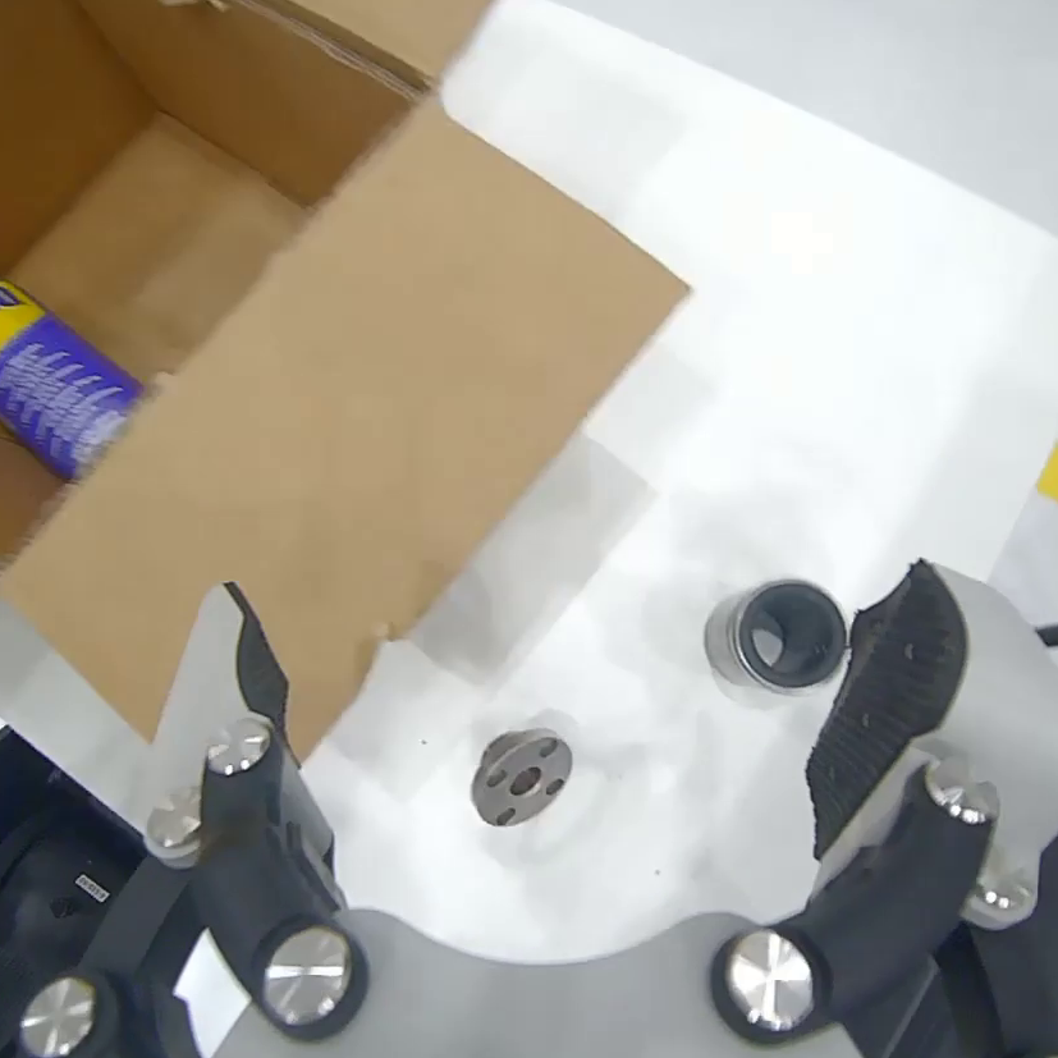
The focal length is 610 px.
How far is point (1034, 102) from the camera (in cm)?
110.6
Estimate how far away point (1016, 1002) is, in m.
0.07
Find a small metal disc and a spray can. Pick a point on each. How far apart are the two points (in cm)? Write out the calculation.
Small metal disc: pixel (526, 778), depth ≈ 29.6 cm
Spray can: pixel (30, 372), depth ≈ 30.9 cm
Difference across the image ≈ 33.7 cm
Depth difference = 30.9 - 29.6 = 1.3 cm
Distance = √(difference across the image² + depth difference²) = √(33.7² + 1.3²) = 33.7 cm
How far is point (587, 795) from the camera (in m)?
0.34
